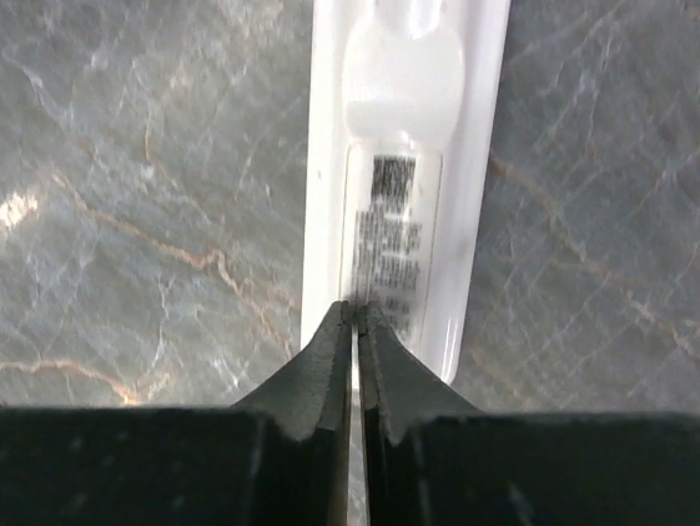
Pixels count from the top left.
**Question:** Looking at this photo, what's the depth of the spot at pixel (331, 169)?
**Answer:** 5.9 inches

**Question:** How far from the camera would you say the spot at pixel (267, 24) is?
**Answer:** 6.0 inches

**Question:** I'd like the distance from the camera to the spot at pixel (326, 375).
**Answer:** 3.7 inches

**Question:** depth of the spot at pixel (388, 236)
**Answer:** 5.7 inches

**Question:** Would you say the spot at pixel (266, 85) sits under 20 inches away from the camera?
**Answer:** yes

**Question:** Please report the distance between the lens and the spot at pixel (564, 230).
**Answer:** 6.3 inches

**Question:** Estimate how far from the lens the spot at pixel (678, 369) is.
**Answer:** 6.7 inches

